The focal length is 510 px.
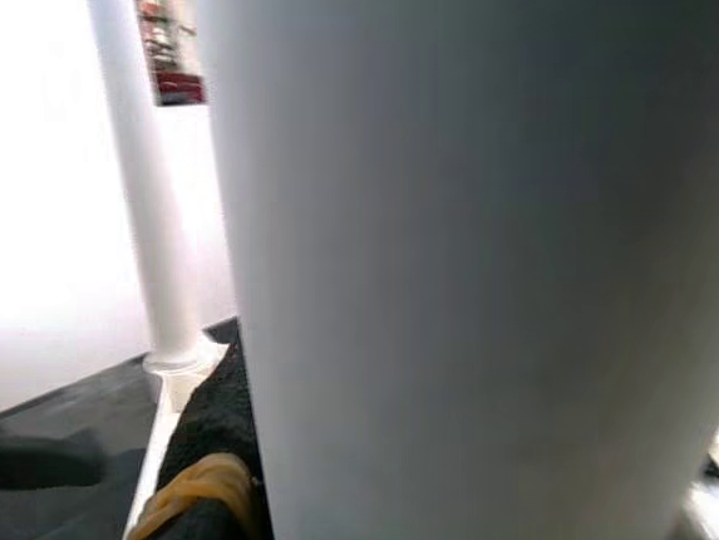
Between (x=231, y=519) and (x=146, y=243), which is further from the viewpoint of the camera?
(x=146, y=243)

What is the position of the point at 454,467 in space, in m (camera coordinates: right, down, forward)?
(0.010, 0.021, 0.054)

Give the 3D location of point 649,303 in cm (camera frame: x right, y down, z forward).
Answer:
(2.6, 0.3, 4.5)

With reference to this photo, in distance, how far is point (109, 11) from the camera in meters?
0.31

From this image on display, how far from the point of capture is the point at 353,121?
0.140ft

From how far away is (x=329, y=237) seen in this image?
0.157 ft

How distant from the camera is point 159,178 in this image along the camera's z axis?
35.2cm

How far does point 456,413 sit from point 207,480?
0.03 m

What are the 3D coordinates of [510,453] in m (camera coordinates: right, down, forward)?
(0.015, 0.019, 0.052)

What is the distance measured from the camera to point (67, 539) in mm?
301

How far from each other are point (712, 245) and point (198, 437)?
0.06m

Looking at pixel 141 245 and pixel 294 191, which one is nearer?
pixel 294 191

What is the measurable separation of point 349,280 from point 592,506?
0.123 ft

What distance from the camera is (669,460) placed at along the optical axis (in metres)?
0.06

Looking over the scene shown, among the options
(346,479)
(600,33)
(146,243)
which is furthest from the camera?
(146,243)

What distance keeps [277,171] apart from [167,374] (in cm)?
37.1

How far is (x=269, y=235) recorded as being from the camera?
52mm

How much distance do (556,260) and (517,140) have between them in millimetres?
11

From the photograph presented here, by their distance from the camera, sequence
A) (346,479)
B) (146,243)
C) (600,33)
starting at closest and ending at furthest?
(600,33), (346,479), (146,243)

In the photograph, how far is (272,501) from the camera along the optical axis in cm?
6.5

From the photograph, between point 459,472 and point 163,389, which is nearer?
point 459,472

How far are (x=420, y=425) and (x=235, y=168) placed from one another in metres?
0.03

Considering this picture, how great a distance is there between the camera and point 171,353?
0.38m
